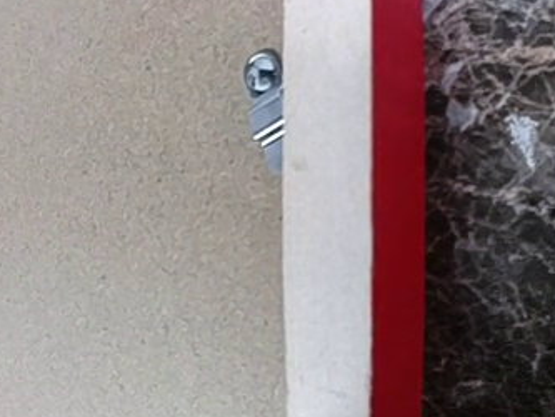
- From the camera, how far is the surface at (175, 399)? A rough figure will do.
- 5 inches
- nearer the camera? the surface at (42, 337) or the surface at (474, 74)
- The surface at (474, 74)
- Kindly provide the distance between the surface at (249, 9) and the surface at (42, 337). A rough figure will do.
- 4 inches
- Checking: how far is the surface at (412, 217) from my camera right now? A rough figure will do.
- 4 inches
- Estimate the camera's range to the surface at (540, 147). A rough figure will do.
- 3 inches
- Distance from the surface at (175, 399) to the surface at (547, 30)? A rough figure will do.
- 4 inches
